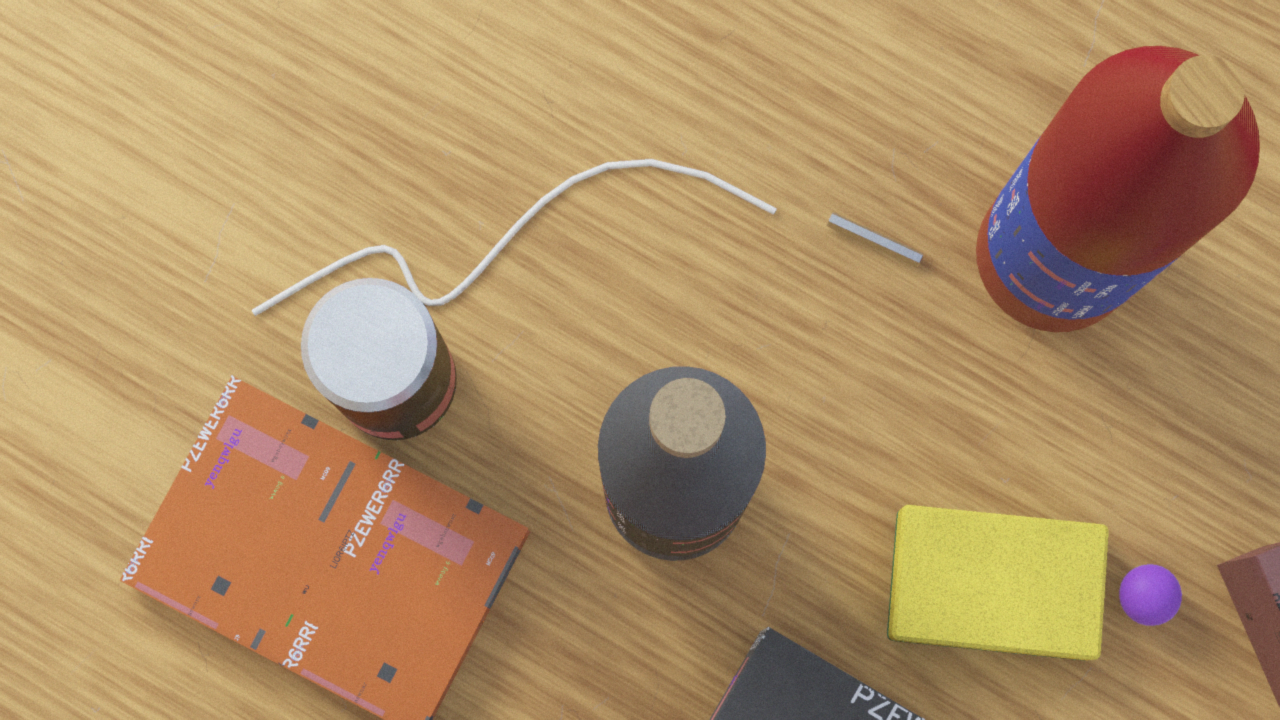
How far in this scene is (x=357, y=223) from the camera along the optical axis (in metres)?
1.155

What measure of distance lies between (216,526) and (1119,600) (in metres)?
0.480

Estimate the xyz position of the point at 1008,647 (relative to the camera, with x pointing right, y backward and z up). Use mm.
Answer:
(191, -1092, -149)

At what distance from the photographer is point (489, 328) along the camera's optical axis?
1.146 m

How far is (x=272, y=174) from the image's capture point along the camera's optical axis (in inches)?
45.65

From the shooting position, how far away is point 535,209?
3.782ft

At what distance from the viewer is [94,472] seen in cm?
113.3

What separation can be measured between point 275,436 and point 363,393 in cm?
11.7

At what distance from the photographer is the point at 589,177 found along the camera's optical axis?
1.159 m

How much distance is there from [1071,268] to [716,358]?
219 millimetres

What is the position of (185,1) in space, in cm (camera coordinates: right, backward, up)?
(-25.4, -117.5, 20.0)

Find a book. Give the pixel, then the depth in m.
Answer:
(325, 555), 1.104 m

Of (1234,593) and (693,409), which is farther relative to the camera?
(1234,593)

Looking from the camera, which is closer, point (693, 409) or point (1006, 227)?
point (693, 409)

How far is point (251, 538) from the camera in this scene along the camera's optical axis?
1.106 metres

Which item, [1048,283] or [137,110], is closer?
[1048,283]

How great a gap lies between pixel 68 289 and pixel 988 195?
50.6 cm

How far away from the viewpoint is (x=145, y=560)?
110.4 cm
